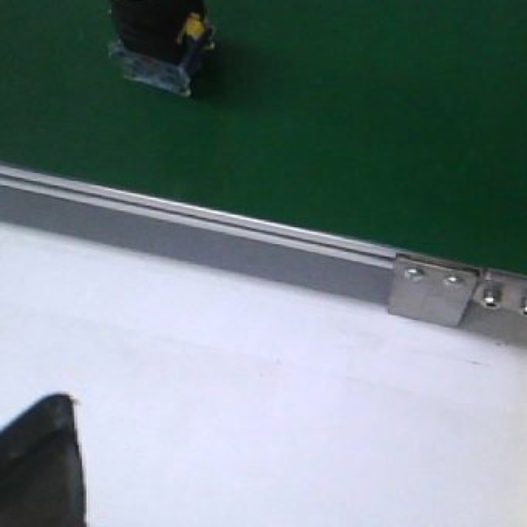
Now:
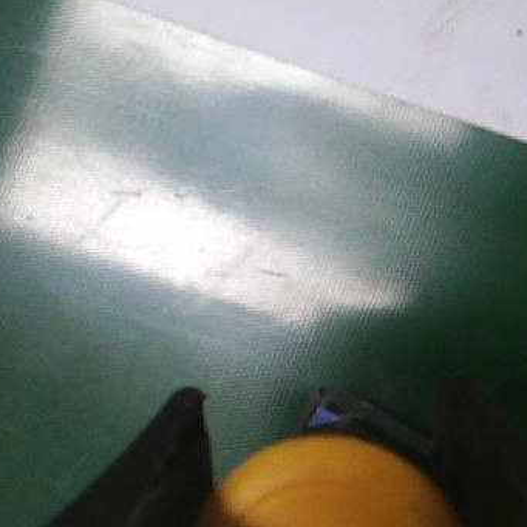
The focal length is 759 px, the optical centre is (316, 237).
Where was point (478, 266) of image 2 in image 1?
[361, 0]
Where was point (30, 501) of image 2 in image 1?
[145, 125]
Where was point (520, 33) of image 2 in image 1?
out of view
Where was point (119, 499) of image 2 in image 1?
on the gripper
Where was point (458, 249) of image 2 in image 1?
out of view
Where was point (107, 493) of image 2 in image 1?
on the gripper
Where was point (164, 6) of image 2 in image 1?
out of view
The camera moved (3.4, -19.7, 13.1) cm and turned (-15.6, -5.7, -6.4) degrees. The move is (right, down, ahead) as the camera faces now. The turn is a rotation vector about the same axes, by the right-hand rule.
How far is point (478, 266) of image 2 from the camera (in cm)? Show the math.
Same point in image 1: (361, 0)
Lens distortion: small
Corrected for the turn = (361, 0) rotated by (15.6, 5.7, 6.4) degrees = (492, -247)
Disparity in y = -247 - 266 = -513 px
Pixels from centre = -247 - 237 = -484 px
Depth = (focal length * move down - pixels from centre * move ahead) / disparity = (759 * (-19.7) - (-484) * 13.1) / (-513) = (-14952.3 - (-6340.4)) / (-513) = -8611.9 / (-513) = 16.8 cm
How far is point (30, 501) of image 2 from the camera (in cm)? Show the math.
Same point in image 1: (145, 125)
Lens distortion: small
Corrected for the turn = (145, 125) rotated by (15.6, 5.7, 6.4) degrees = (239, -113)
Disparity in y = -113 - 501 = -614 px
Pixels from centre = -113 - 237 = -350 px
Depth = (focal length * move down - pixels from centre * move ahead) / disparity = (759 * (-19.7) - (-350) * 13.1) / (-614) = (-14952.3 - (-4585)) / (-614) = -10367.3 / (-614) = 16.9 cm
